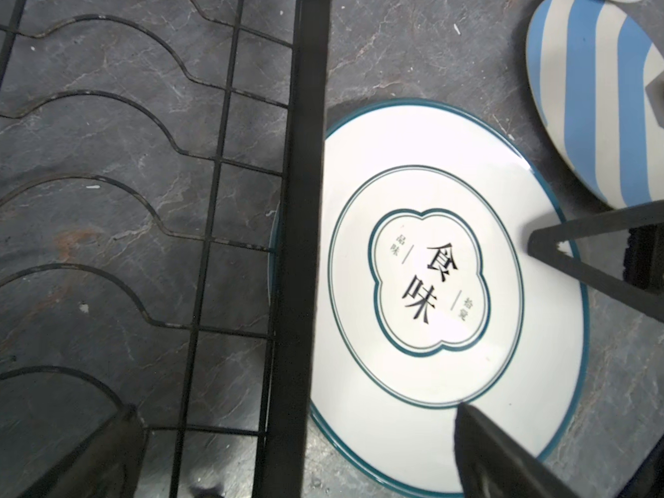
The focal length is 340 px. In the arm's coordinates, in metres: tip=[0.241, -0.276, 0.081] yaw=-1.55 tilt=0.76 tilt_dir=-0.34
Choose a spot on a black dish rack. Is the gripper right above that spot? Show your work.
Black dish rack: pixel (291, 430)
Spot straight below the gripper: (288, 414)
Offset right in the picture ~ 0.003 m
Offset up in the picture ~ -0.005 m
Picture right, in the arm's axes = (cos(yaw), sin(yaw)) = (cos(-1.55), sin(-1.55)) = (0.021, -1.000)
Picture up, in the arm's axes = (-sin(yaw), cos(yaw)) = (1.000, 0.021)
Move = offset right * picture right + offset up * picture up = 0.003 * (0.021, -1.000) + (-0.005) * (1.000, 0.021) = (-0.005, -0.003) m
Goal = tip + move = (0.241, -0.276) + (-0.005, -0.003) = (0.236, -0.279) m
Length of the move = sqrt((-0.005)**2 + (-0.003)**2) = 0.006 m
Lined up (within 0.02 m)? 0.006 < 0.02, so yes
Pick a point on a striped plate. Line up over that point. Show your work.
Striped plate: pixel (594, 60)
Spot straight below the gripper: (288, 414)
Offset right in the picture ~ 0.307 m
Offset up in the picture ~ 0.236 m
Picture right, in the arm's axes = (cos(yaw), sin(yaw)) = (cos(-1.55), sin(-1.55)) = (0.021, -1.000)
Picture up, in the arm's axes = (-sin(yaw), cos(yaw)) = (1.000, 0.021)
Move = offset right * picture right + offset up * picture up = 0.307 * (0.021, -1.000) + 0.236 * (1.000, 0.021) = (0.242, -0.302) m
Goal = tip + move = (0.241, -0.276) + (0.242, -0.302) = (0.483, -0.578) m
Length of the move = sqrt(0.242**2 + (-0.302)**2) = 0.387 m
Lined up before the move (within 0.02 m)? 0.387 >= 0.02, so no
